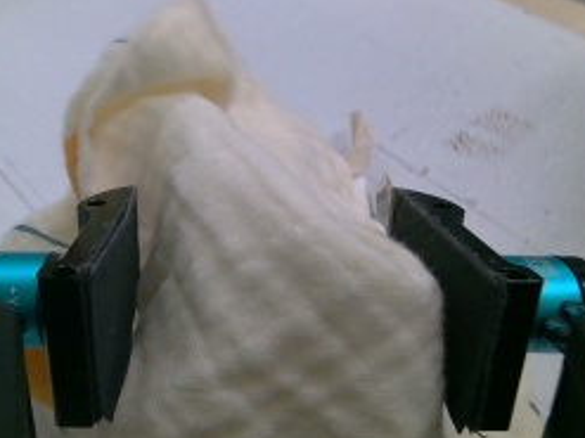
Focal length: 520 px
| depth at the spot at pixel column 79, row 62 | 23.4 centimeters. |
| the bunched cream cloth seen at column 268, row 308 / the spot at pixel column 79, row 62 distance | 20.4 centimeters. |
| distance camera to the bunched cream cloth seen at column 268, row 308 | 8.0 centimeters. |
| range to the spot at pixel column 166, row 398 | 8.1 centimeters. |
